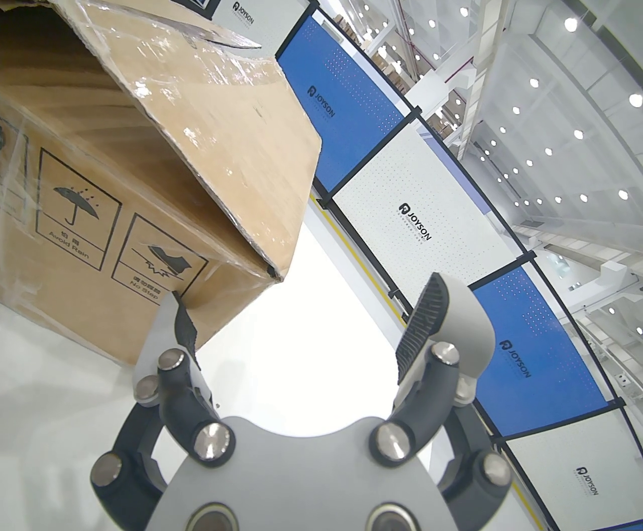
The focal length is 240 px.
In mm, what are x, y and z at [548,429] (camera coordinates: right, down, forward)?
(2167, 1445, 2053)

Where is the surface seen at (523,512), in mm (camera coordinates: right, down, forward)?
(1933, 2195, 1981)

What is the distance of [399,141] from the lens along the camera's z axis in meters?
2.16

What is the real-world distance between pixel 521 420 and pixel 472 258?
62.66 inches

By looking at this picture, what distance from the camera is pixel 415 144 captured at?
2107 mm

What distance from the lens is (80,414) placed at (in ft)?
0.53

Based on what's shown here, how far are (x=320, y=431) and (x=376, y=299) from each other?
2.02 metres

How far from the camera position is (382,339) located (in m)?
0.48

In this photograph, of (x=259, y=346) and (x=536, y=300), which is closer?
(x=259, y=346)

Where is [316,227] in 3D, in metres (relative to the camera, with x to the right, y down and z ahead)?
(0.032, -0.358, 2.181)

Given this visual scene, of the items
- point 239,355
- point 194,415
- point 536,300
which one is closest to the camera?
point 194,415

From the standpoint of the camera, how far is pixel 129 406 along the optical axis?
0.18 meters

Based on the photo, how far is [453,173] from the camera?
2.03m

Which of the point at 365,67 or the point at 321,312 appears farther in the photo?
the point at 365,67

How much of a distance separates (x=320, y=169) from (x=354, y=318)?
240.8 centimetres

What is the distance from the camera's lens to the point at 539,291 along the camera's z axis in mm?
1921

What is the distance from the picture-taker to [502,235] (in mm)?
1962

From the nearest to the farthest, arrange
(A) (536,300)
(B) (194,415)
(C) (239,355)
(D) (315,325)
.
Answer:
(B) (194,415), (C) (239,355), (D) (315,325), (A) (536,300)

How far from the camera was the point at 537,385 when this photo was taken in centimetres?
204.9

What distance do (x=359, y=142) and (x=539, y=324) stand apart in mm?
2261

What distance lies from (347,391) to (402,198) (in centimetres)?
225.2

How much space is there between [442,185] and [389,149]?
585 mm

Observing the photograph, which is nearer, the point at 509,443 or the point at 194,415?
the point at 194,415
